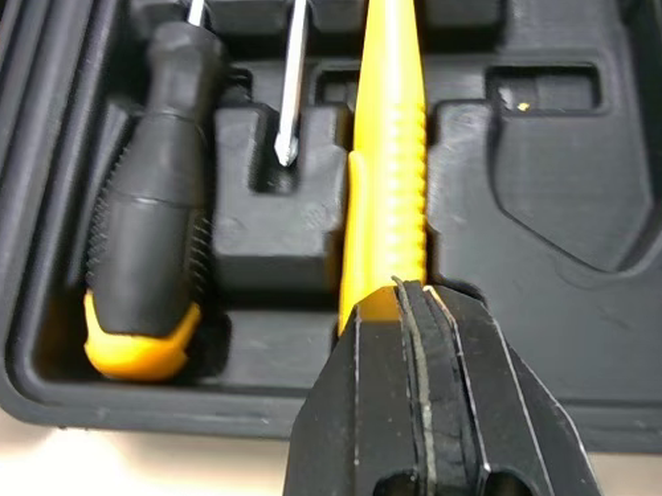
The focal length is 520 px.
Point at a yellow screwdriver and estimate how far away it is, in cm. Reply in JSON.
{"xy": [387, 217], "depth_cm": 10.8}
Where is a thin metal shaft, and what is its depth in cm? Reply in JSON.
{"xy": [286, 144], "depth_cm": 12.1}
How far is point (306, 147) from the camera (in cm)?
11.7
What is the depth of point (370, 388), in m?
0.064
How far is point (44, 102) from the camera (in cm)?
11.8
